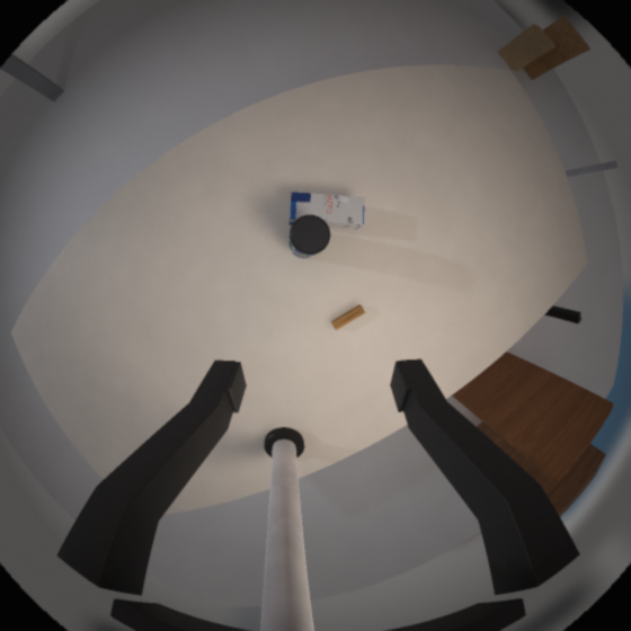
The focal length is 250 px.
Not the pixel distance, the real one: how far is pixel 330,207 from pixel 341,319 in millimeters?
198 mm
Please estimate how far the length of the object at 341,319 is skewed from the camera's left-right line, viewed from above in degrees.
30°
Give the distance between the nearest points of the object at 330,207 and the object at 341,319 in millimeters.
141 mm
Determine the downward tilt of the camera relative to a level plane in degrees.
77°
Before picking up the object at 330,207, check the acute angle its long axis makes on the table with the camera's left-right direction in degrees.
2°
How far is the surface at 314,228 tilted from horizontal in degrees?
0°
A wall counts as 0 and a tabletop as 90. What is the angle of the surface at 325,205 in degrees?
90°
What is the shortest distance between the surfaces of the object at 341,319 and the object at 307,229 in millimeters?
122 mm
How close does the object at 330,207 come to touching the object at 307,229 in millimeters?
7 mm
